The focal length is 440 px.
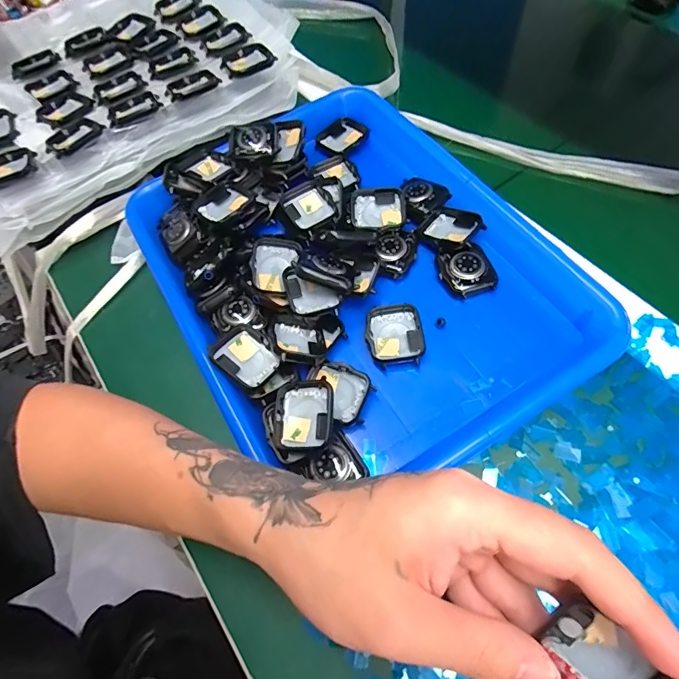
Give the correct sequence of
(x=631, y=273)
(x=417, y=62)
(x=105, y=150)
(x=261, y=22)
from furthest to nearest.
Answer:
1. (x=417, y=62)
2. (x=631, y=273)
3. (x=261, y=22)
4. (x=105, y=150)

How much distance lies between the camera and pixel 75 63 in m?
0.44

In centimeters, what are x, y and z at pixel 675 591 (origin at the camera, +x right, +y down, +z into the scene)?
(17.6, 13.2, 23.1)

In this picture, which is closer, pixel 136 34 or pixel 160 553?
pixel 136 34

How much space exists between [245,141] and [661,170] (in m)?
0.34

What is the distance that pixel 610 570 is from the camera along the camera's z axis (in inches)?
5.38

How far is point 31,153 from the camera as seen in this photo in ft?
1.24

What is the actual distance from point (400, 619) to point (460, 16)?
5.005 ft

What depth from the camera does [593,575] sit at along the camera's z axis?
5.41 inches

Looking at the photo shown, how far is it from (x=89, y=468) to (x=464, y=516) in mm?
200

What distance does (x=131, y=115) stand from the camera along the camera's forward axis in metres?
0.39

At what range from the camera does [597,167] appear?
36.7 centimetres

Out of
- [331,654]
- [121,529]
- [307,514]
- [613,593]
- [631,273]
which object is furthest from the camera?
[121,529]

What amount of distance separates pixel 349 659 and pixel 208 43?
1.709 feet

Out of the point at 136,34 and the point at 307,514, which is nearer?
the point at 307,514

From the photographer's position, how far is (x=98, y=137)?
382mm

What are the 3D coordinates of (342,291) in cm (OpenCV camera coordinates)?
(0.2, -3.3, 30.4)

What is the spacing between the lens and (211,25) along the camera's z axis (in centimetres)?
44.1

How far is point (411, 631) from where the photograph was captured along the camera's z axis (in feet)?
0.49

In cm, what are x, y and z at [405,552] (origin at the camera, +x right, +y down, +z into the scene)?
(2.3, 7.5, 15.4)

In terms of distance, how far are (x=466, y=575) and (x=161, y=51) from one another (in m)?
0.52

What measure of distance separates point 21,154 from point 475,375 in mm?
420

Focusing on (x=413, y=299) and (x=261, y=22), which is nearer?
(x=413, y=299)
